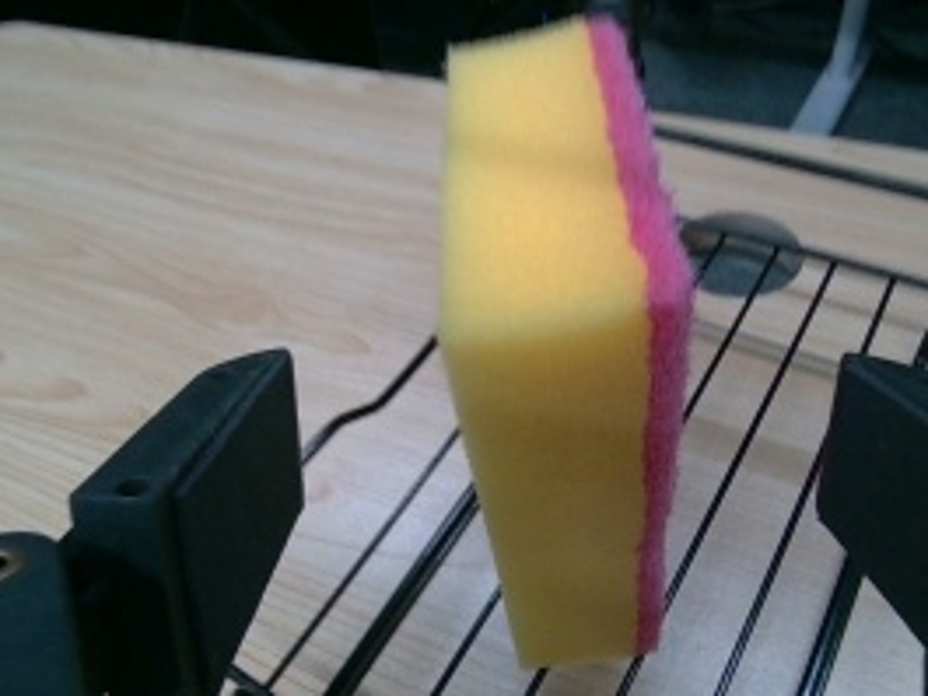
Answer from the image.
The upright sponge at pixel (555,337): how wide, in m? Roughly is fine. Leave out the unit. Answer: 0.03
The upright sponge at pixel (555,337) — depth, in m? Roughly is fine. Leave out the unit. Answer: 0.09
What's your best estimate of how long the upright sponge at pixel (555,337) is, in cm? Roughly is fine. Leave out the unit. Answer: 12
